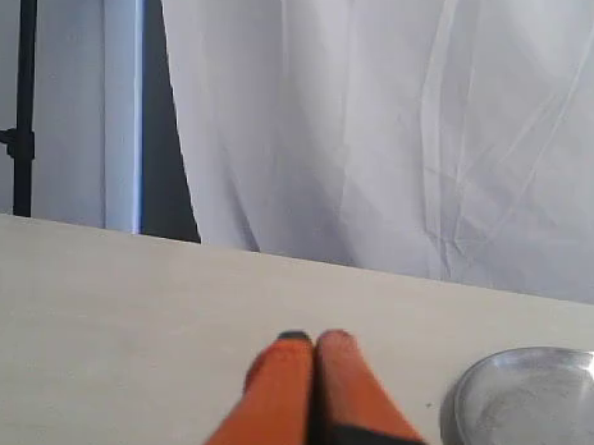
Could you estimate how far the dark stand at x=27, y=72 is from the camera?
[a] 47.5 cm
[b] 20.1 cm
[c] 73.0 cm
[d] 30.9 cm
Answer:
c
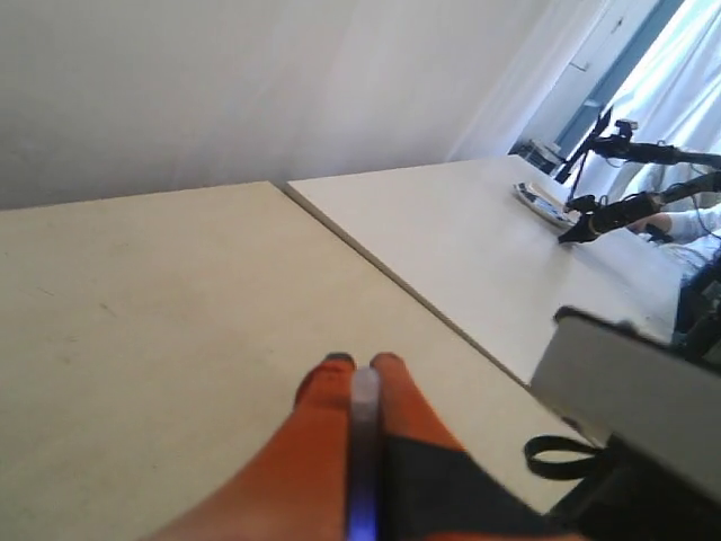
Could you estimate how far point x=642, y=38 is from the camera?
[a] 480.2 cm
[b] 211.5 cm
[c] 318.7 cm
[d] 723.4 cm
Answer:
c
